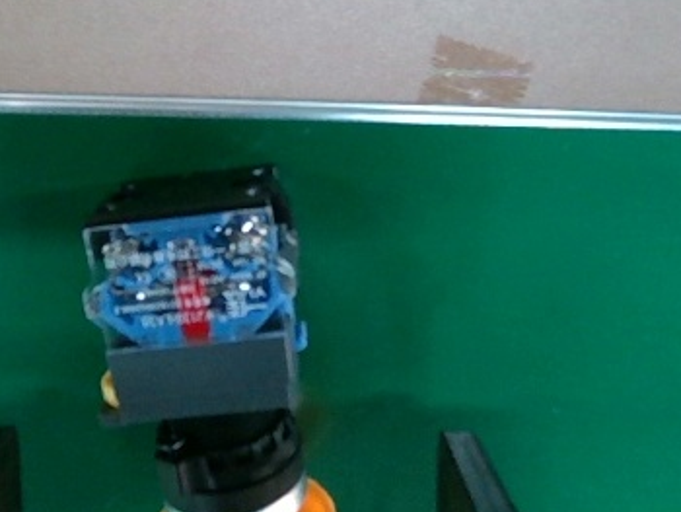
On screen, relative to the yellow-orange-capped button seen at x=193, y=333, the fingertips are lower.
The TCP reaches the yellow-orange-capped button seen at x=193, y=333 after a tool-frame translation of 0.6 centimeters left, 3.6 centimeters up and 2.7 centimeters back.
